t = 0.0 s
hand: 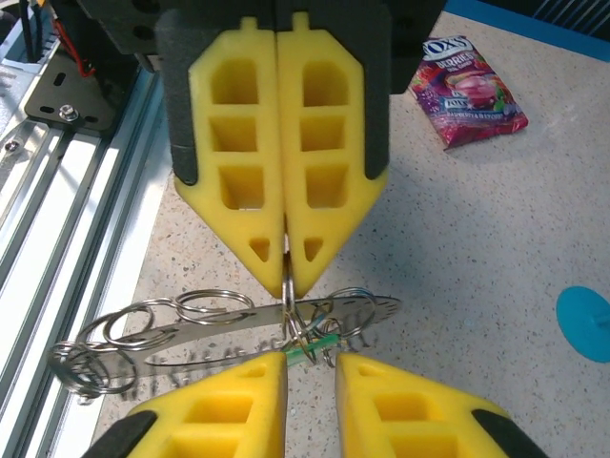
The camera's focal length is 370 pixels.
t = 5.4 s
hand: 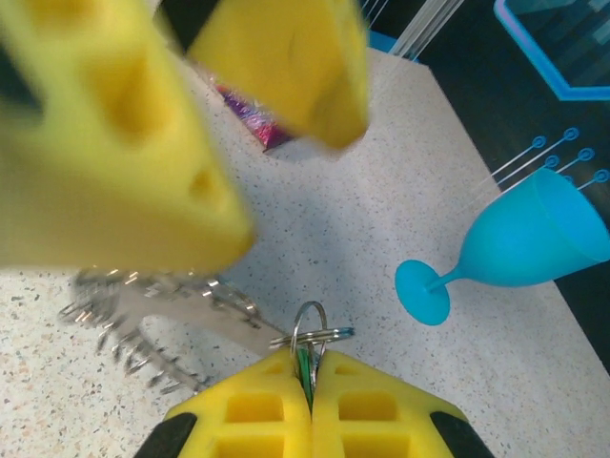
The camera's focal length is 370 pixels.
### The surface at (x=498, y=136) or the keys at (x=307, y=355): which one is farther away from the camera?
The surface at (x=498, y=136).

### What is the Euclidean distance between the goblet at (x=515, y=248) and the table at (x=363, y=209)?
About 174 mm.

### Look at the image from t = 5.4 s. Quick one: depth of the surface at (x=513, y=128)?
About 599 mm.

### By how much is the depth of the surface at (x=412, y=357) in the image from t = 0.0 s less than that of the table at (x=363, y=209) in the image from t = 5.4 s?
117 mm.

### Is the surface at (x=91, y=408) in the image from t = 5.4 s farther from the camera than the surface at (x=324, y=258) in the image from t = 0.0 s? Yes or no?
Yes.

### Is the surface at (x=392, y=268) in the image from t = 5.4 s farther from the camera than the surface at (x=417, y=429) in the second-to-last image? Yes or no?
Yes.

